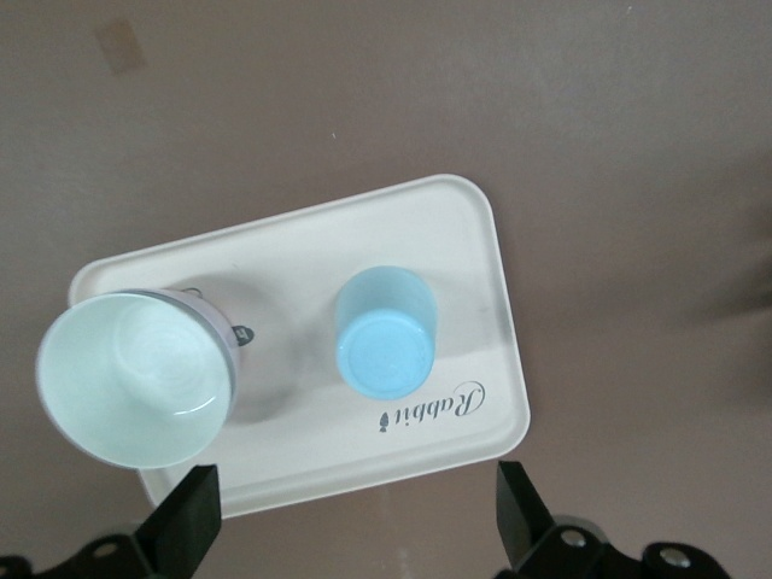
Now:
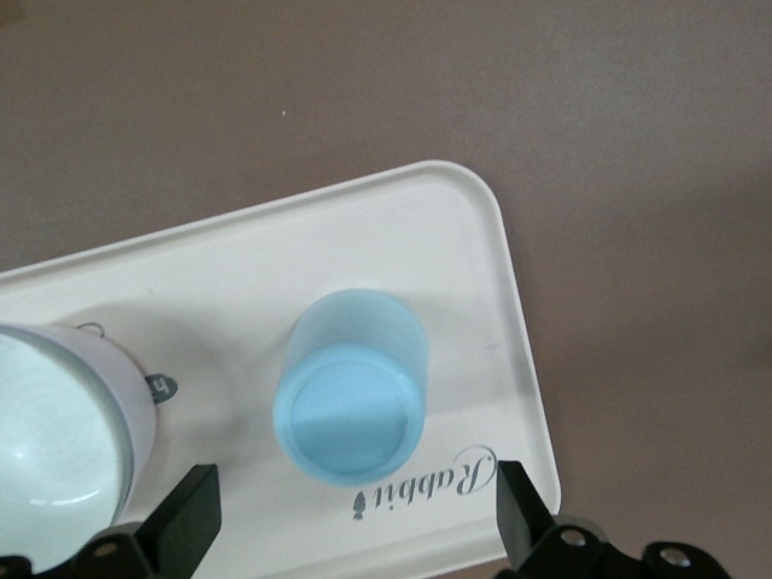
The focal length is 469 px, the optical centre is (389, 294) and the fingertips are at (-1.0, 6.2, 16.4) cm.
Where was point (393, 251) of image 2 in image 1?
[413, 239]
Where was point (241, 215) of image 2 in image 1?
[301, 212]
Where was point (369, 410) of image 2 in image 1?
[399, 353]
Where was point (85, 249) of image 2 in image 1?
[186, 235]
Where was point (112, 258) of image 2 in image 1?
[207, 242]
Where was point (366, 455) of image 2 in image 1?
[395, 384]
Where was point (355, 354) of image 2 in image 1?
[389, 315]
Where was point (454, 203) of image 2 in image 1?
[458, 204]
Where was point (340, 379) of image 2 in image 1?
[380, 333]
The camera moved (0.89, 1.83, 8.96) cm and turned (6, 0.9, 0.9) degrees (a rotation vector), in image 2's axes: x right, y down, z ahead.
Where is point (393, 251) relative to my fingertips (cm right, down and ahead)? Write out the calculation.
Match in image 1: (413, 239)
Lens distortion: small
Corrected for the turn = (413, 239) rotated by (-6, -0.9, -0.9) degrees = (405, 288)
Disparity in y = 288 - 251 = 37 px
Pixels from centre = 288 - 294 = -6 px
Depth = (focal length × move down - pixels from centre × move ahead) / disparity = (469 × 1.83 - (-6) × 8.96) / 37 = (858.27 - (-53.76)) / 37 = 912.03 / 37 = 24.6 cm
Right of the camera = (x - centre x) × depth / focal length = (393 - 389) × 24.6 / 469 = 0.2 cm
Down from the camera = (y - centre y) × depth / focal length = (251 - 294) × 24.6 / 469 = -2.3 cm
From the fingertips = (right, down, depth) - fingertips = (0.2, -2.3, 24.6) - (-1.0, 6.2, 16.4) = (1.2, -8.5, 8.2) cm
Is that point where the fingertips would close? no
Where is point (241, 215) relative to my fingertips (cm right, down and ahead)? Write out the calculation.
Match in image 1: (301, 212)
Lens distortion: small
Corrected for the turn = (301, 212) rotated by (-6, -0.9, -0.9) degrees = (294, 263)
Disparity in x = 294 - 241 = 53 px
Pixels from centre = 294 - 389 = -95 px
Depth = (focal length × move right - pixels from centre × move ahead) / disparity = (469 × 0.89 - (-95) × 8.96) / 53 = (417.41 - (-851.2)) / 53 = 1268.61 / 53 = 23.9 cm
Right of the camera = (x - centre x) × depth / focal length = (241 - 389) × 23.9 / 469 = -7.5 cm
Down from the camera = (y - centre y) × depth / focal length = (215 - 294) × 23.9 / 469 = -4.0 cm
From the fingertips = (right, down, depth) - fingertips = (-7.5, -4.0, 23.9) - (-1.0, 6.2, 16.4) = (-6.5, -10.2, 7.5) cm
Is that point where the fingertips would close? no
